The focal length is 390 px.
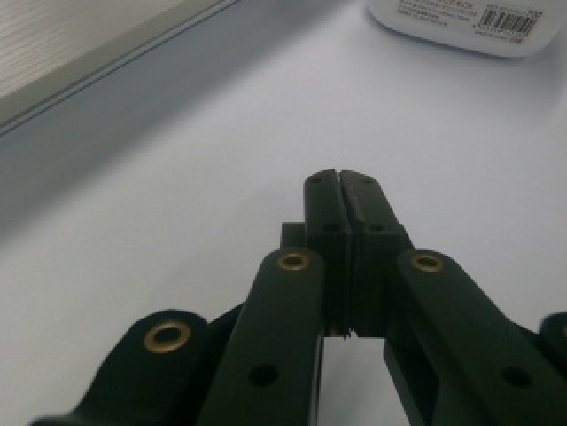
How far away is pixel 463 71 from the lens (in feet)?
0.663

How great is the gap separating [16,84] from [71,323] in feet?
0.325

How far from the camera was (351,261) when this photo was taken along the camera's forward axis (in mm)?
87

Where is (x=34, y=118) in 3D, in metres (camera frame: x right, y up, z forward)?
(-0.105, 0.040, 0.171)

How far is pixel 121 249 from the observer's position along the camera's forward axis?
141mm

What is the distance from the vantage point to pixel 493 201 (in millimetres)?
158

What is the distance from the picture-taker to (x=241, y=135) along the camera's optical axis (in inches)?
6.74

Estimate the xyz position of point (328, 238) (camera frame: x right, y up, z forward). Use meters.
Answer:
(0.010, -0.006, 0.086)

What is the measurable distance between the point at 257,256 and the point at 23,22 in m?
0.151

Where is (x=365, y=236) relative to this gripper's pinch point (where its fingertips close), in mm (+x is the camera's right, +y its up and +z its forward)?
(0, -3, -27)

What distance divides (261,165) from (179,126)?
0.041 meters

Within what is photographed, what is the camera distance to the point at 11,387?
0.117m

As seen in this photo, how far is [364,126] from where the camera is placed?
6.98 inches

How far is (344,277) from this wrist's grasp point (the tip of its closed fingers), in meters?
0.028

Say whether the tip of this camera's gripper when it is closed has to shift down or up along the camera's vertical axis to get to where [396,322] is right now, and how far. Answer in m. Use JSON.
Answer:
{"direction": "down", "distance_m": 0.020}

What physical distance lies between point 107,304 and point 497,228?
0.489ft

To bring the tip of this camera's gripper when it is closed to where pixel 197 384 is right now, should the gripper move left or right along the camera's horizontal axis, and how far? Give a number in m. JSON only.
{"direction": "left", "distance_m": 0.031}

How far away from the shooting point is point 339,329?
0.282ft

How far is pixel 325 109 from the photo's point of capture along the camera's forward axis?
182 mm

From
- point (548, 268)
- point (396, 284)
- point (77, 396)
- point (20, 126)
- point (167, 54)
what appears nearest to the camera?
point (396, 284)

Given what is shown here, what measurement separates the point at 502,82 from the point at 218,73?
150 mm

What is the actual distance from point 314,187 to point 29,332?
100 mm

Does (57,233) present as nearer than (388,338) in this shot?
No

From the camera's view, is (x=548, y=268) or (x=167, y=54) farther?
(x=167, y=54)

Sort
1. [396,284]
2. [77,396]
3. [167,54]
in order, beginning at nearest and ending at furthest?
[396,284] < [77,396] < [167,54]

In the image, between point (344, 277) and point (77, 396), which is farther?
point (77, 396)

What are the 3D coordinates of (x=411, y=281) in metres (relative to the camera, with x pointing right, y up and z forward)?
(0.024, -0.013, 0.070)
